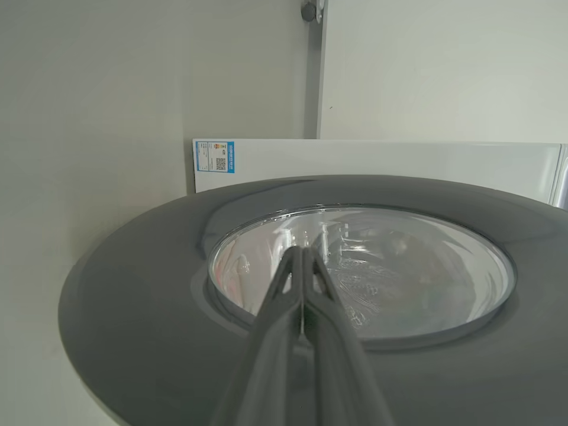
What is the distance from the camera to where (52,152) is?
1.261ft

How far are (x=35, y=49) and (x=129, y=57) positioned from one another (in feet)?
0.419

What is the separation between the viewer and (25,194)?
14.30 inches

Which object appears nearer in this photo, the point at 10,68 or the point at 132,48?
the point at 10,68

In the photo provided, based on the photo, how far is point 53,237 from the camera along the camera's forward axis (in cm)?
39.9

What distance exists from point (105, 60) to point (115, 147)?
0.121 metres

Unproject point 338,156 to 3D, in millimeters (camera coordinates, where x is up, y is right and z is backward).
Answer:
(96, 93, -487)

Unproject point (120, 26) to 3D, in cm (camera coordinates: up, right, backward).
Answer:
(27.1, -23.5, -43.6)

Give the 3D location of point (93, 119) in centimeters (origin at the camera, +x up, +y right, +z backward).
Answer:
(13.2, -26.6, -42.5)

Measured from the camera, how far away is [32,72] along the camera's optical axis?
1.153 ft

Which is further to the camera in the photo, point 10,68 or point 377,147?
point 377,147

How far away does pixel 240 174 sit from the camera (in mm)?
594

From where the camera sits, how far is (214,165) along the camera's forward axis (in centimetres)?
62.2

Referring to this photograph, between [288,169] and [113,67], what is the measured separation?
0.999ft

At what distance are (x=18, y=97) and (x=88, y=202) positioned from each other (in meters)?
0.151

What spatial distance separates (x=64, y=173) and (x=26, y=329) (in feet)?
0.694

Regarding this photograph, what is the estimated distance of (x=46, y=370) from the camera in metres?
0.413

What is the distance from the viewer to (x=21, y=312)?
1.234ft

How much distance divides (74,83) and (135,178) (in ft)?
0.510

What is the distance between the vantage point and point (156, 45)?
0.494 m

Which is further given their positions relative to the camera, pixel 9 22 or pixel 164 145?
pixel 164 145
